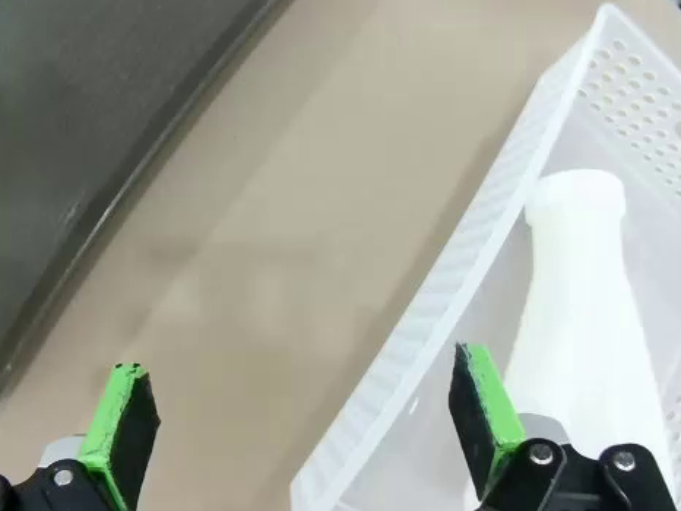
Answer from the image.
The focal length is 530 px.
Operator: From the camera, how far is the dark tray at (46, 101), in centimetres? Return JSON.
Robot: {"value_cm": 22.3}
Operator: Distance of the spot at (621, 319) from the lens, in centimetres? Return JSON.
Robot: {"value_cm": 21.8}
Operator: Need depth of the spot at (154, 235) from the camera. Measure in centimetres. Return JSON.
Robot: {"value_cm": 23.6}
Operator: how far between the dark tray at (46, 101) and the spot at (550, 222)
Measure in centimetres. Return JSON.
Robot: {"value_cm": 25.2}
